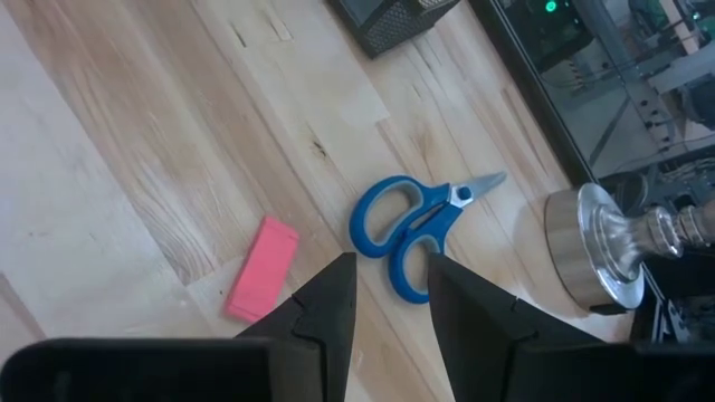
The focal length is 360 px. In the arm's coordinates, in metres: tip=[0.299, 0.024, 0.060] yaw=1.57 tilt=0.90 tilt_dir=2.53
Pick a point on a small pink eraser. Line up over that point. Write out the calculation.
Small pink eraser: at (261, 277)
Spot straight below the gripper: (284, 287)
Error right in the picture ≈ -0.012 m
Error up in the picture ≈ 0.004 m
Picture right, in the arm's axes = (cos(yaw), sin(yaw)) = (cos(1.57), sin(1.57)) = (0.001, 1.000)
Picture up, in the arm's axes = (-sin(yaw), cos(yaw)) = (-1.000, 0.001)
Move = error right · picture right + error up · picture up = -0.012 · (0.001, 1.000) + 0.004 · (-1.000, 0.001) = (-0.004, -0.012) m
Target = tip + move = (0.299, 0.024) + (-0.004, -0.012) = (0.295, 0.012) m
Distance to move = √((-0.004)² + (-0.012)²) = 0.013 m
Lined up already (within 0.02 m)? 0.013 < 0.02, so yes
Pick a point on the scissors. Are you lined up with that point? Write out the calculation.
Scissors: at (442, 200)
Spot straight below the gripper: (284, 287)
Error right in the picture ≈ 0.114 m
Error up in the picture ≈ 0.067 m
Picture right, in the arm's axes = (cos(yaw), sin(yaw)) = (cos(1.57), sin(1.57)) = (0.001, 1.000)
Picture up, in the arm's axes = (-sin(yaw), cos(yaw)) = (-1.000, 0.001)
Move = error right · picture right + error up · picture up = 0.114 · (0.001, 1.000) + 0.067 · (-1.000, 0.001) = (-0.067, 0.114) m
Target = tip + move = (0.299, 0.024) + (-0.067, 0.114) = (0.232, 0.138) m
Distance to move = √((-0.067)² + 0.114²) = 0.132 m
Lined up (within 0.02 m)? 0.132 ≥ 0.02, so no
